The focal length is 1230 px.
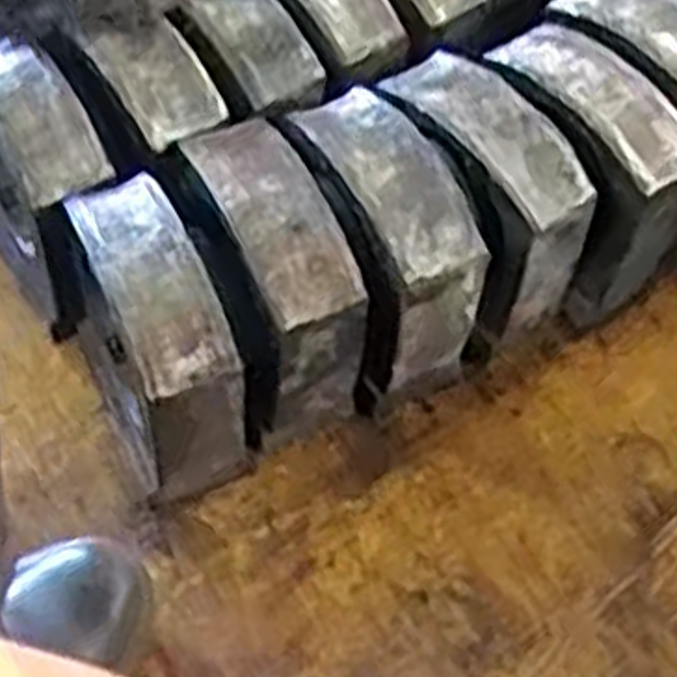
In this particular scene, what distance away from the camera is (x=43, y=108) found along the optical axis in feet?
2.554

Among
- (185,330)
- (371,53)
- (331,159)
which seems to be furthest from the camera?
(371,53)

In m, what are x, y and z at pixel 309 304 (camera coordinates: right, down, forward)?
(-0.017, -0.020, 0.728)

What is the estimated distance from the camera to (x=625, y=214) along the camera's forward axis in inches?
31.67

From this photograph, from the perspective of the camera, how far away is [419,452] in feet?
2.844

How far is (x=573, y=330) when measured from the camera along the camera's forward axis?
92.5 cm

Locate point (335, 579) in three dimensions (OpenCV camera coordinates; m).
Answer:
(-0.002, 0.158, 0.819)

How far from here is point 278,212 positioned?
0.745 metres

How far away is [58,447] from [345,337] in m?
0.228

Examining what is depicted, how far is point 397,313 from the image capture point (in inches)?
30.40

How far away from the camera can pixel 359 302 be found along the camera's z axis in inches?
29.31

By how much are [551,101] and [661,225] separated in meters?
0.117

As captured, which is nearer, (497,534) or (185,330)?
(185,330)

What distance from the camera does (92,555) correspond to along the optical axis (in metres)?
0.768

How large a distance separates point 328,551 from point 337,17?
367mm

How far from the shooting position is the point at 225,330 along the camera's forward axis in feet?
2.337

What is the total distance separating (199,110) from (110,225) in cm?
10.9

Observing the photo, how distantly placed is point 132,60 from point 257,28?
8.9 centimetres

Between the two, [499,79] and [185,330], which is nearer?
[185,330]

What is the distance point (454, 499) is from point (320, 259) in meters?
0.213

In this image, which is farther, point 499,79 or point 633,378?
point 633,378

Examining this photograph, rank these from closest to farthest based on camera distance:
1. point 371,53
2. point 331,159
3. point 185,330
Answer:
point 185,330
point 331,159
point 371,53

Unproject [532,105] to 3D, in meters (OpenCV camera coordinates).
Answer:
(0.127, -0.153, 0.805)
